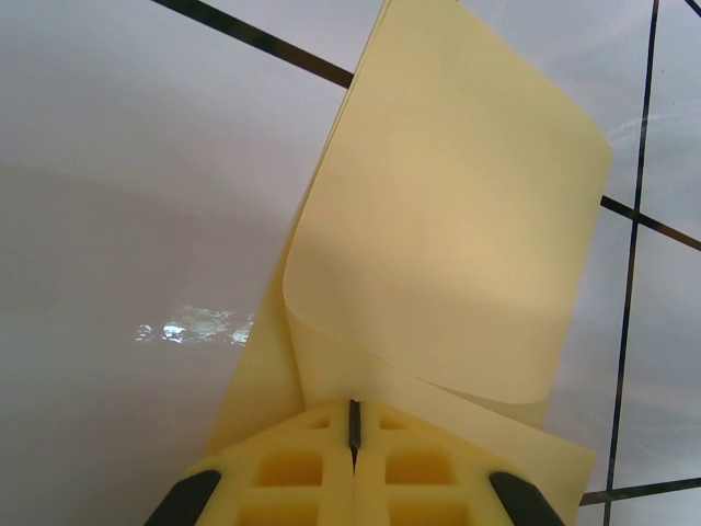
does pixel (84, 244) sit closer to the lens than the sheet at (449, 219) does
True or false?
True
Based on this photo, what's the distance between the sheet at (449, 219) and pixel (514, 242), in centimeters? Just the number.
2.6
Please compute the straight-line distance between pixel (598, 114) and pixel (592, 196). (Unit: centimeters) Just the number.
2.9
quick q: pixel (594, 378) farther from cam than pixel (260, 224)? True or false?
True
Find the depth of pixel (598, 114). (Unit: centimeters) Just the number.
14.7
Give the depth of pixel (592, 196) relative to the camera. (Unit: centimeters) Just the number.
14.5
